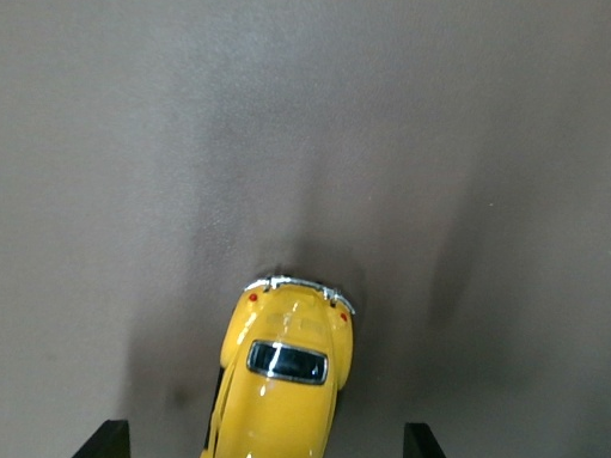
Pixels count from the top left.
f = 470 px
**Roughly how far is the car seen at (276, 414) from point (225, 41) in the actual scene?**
12.4 cm

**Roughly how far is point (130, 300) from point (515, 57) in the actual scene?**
16.2 cm

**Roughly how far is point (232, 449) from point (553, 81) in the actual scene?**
16.3 cm

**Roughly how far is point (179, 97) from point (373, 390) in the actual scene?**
13.0 cm

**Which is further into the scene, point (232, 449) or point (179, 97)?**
Point (179, 97)

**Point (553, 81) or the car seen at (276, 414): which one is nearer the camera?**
The car seen at (276, 414)

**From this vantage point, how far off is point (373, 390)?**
17.6 cm

